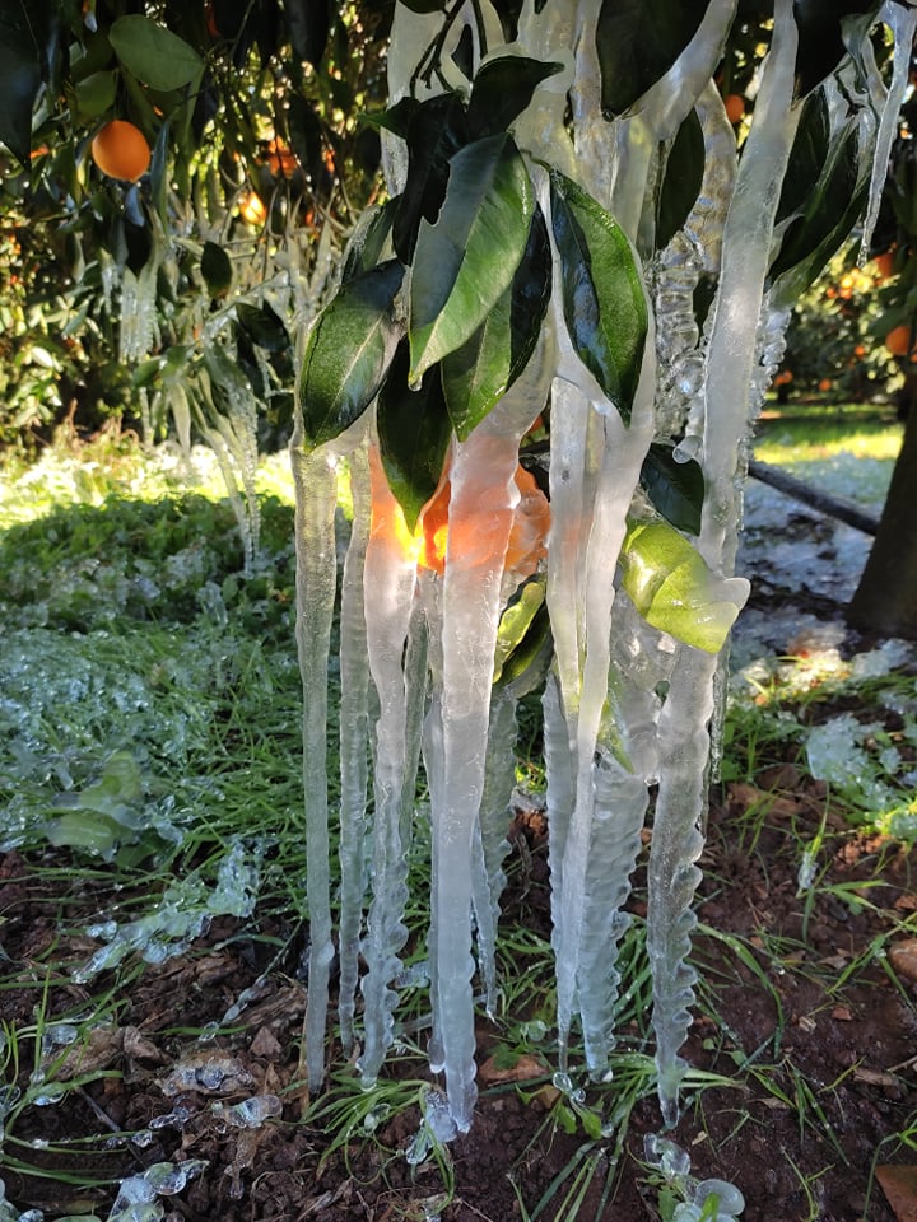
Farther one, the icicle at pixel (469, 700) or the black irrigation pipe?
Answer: It would be the black irrigation pipe.
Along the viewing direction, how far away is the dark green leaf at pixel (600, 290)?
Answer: Estimated at 47.8 cm.
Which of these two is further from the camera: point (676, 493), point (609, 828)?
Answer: Point (609, 828), it's more distant.
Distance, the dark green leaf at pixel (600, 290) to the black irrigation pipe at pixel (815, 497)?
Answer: ~268.0 cm
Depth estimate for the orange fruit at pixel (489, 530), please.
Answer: Somewhere near 58.8 cm.
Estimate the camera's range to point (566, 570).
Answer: Its depth is about 61.9 cm.
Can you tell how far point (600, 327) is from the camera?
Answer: About 47.8 cm from the camera.
